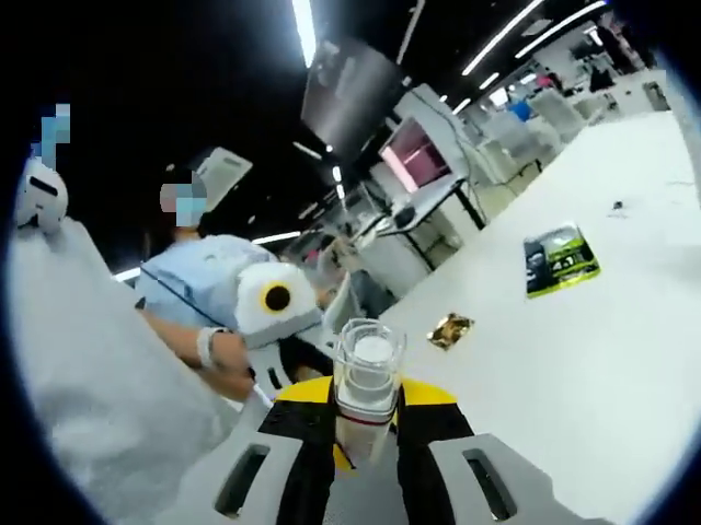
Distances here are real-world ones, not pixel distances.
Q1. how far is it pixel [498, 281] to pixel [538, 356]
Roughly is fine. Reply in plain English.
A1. About 175 mm, straight-line.

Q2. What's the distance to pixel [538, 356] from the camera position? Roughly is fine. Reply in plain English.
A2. 181 mm, roughly.

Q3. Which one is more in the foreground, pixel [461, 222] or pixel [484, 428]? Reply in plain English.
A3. Pixel [484, 428] is closer.

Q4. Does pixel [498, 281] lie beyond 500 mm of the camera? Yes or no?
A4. No.

